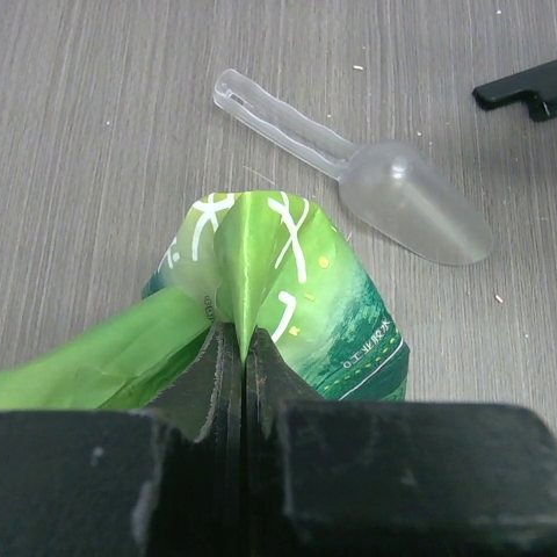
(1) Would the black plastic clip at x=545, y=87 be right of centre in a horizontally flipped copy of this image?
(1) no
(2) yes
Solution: (1) no
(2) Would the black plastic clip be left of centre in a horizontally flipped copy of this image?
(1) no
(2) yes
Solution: (2) yes
